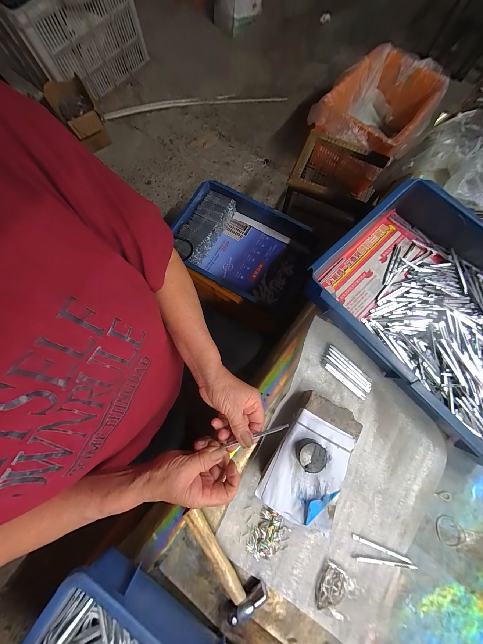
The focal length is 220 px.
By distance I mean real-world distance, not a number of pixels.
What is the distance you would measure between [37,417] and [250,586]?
0.382 m

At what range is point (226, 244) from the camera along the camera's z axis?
71.8cm

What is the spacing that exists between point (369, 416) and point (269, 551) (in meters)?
0.257

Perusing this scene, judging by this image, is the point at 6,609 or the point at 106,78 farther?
the point at 106,78

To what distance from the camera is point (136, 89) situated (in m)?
1.057

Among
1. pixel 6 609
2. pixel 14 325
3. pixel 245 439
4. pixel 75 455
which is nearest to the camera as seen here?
pixel 14 325

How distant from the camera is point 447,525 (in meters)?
0.336

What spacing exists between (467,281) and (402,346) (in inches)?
6.67

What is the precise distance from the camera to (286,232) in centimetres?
71.2

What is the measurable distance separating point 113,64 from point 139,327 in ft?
4.605

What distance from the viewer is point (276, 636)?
0.308 metres

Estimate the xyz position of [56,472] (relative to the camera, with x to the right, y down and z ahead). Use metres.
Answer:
(-0.165, 0.134, 0.196)

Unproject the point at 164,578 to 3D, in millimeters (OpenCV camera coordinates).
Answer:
(-112, 371, 320)

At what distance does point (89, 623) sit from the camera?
0.937ft

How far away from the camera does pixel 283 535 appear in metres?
0.335

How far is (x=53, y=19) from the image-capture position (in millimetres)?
761

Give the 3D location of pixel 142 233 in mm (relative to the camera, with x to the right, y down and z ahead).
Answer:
(-129, -115, 287)

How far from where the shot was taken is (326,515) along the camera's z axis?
0.300 meters

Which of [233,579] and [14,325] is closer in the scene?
[14,325]

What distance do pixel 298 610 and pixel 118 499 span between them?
30.9 centimetres

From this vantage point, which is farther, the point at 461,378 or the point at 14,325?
the point at 461,378

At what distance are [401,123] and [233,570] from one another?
153.8cm

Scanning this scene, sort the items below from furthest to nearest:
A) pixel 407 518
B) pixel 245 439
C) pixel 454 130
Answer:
1. pixel 454 130
2. pixel 407 518
3. pixel 245 439
